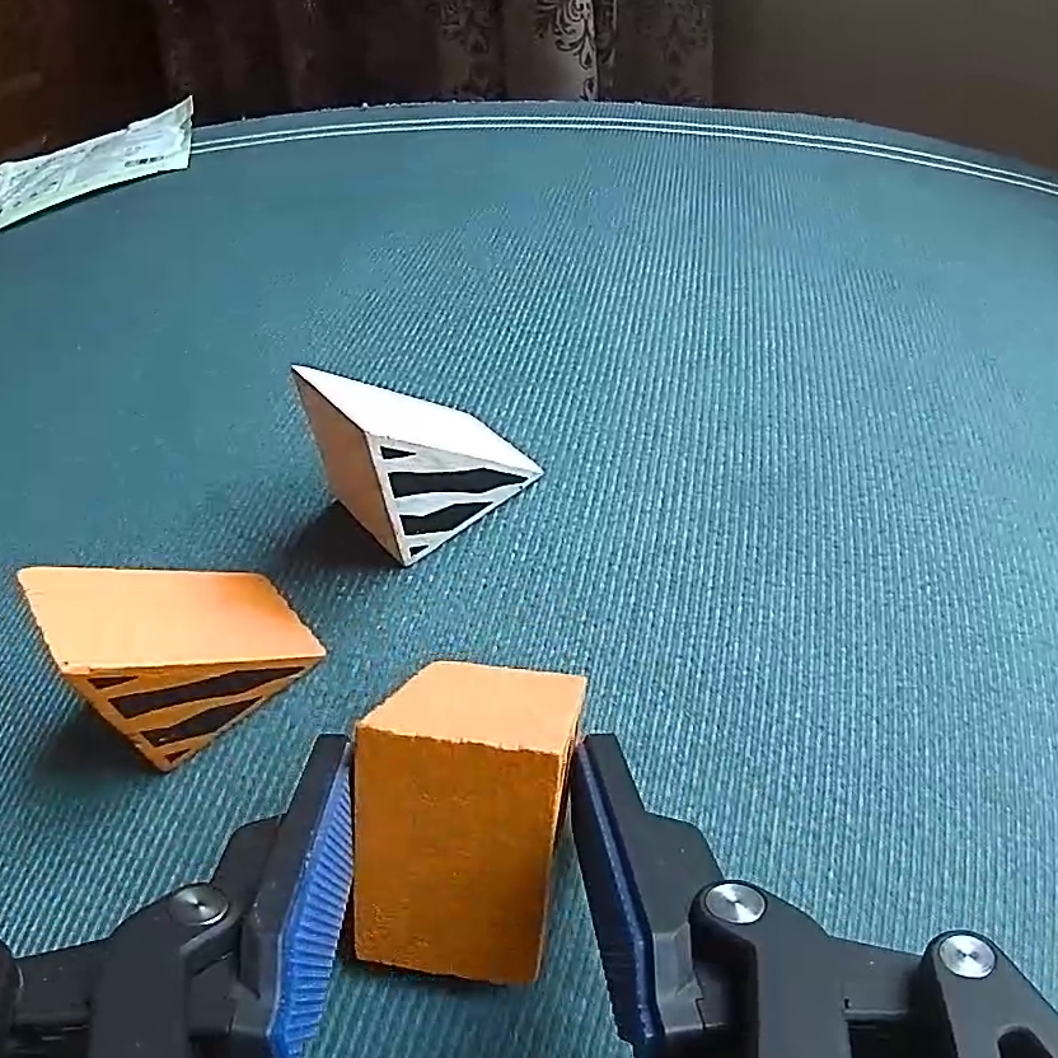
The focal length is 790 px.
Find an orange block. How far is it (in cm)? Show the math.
Location: (466, 750)
Edges: (355, 800), (555, 832)
Size in pixels = sqrt((555 - 355)^2 + (832 - 800)^2) = 203 px
Actual size ≈ 2.9 cm
Distance from the camera = focal length * actual size / size in pixels = 790 * 2.9 / 203 = 11.3 cm
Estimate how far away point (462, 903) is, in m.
0.107
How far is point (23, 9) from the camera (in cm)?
66.0
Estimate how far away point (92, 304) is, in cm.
27.5
